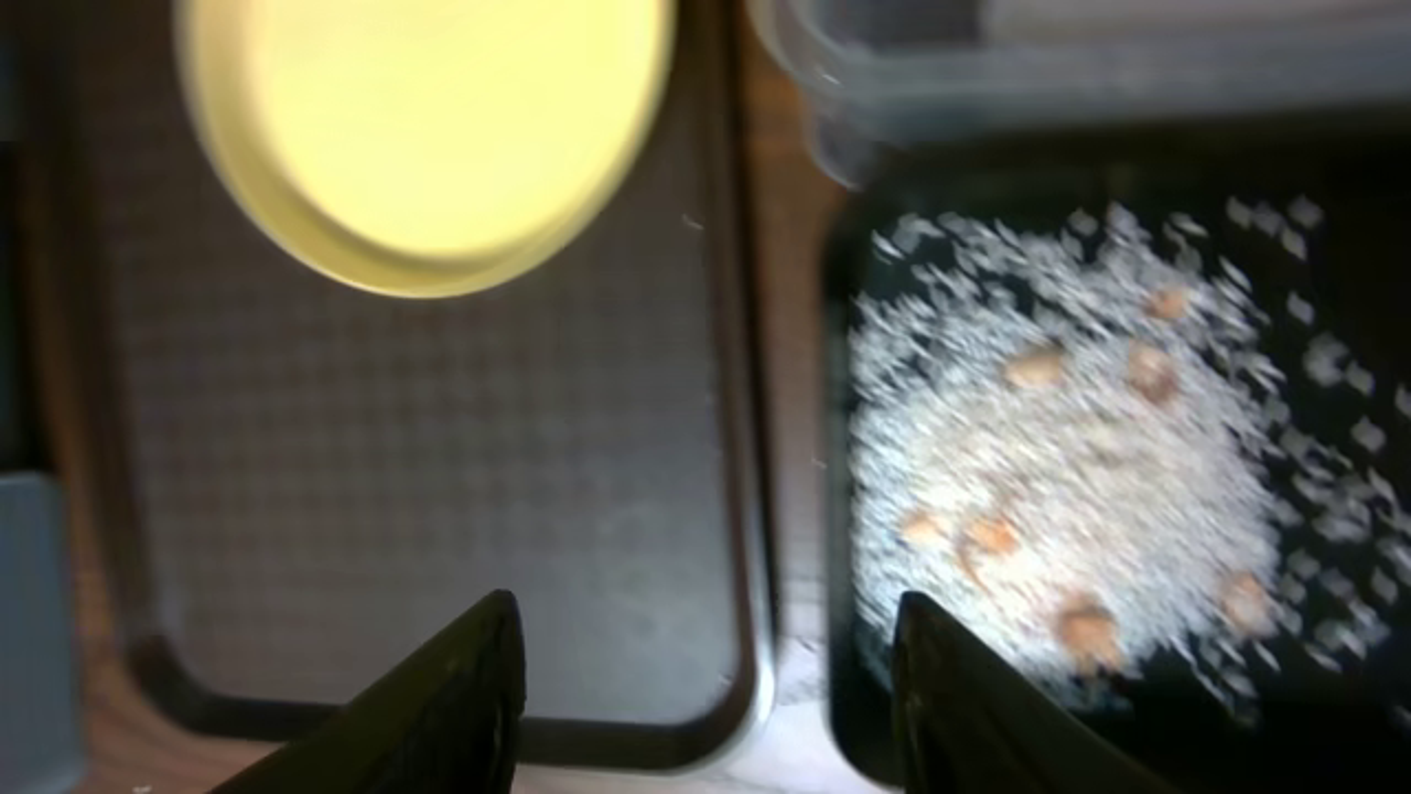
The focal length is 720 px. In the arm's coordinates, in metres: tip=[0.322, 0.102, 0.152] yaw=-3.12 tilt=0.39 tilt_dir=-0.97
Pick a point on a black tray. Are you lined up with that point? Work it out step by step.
Black tray: pixel (1330, 739)
Where the gripper would land: (803, 449)
Error right in the image ≈ 0.164 m
Error up in the image ≈ -0.086 m
Image right, in the arm's axes = (cos(yaw), sin(yaw)) = (cos(-3.12), sin(-3.12)) = (-1.000, -0.022)
Image up, in the arm's axes = (-sin(yaw), cos(yaw)) = (0.022, -1.000)
Move = error right × image right + error up × image up = 0.164 × (-1.000, -0.022) + (-0.086) × (0.022, -1.000) = (-0.166, 0.082) m
Target = tip + move = (0.322, 0.102) + (-0.166, 0.082) = (0.156, 0.184) m
Distance to move = √((-0.166)² + 0.082²) = 0.185 m
Lined up (within 0.02 m)? 0.185 ≥ 0.02, so no
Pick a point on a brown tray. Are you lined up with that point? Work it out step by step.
Brown tray: pixel (364, 459)
Where the gripper would land: (803, 449)
Error right in the image ≈ -0.178 m
Error up in the image ≈ -0.012 m
Image right, in the arm's axes = (cos(yaw), sin(yaw)) = (cos(-3.12), sin(-3.12)) = (-1.000, -0.022)
Image up, in the arm's axes = (-sin(yaw), cos(yaw)) = (0.022, -1.000)
Move = error right × image right + error up × image up = -0.178 × (-1.000, -0.022) + (-0.012) × (0.022, -1.000) = (0.178, 0.016) m
Target = tip + move = (0.322, 0.102) + (0.178, 0.016) = (0.500, 0.118) m
Distance to move = √(0.178² + 0.016²) = 0.179 m
Lined up (within 0.02 m)? 0.179 ≥ 0.02, so no
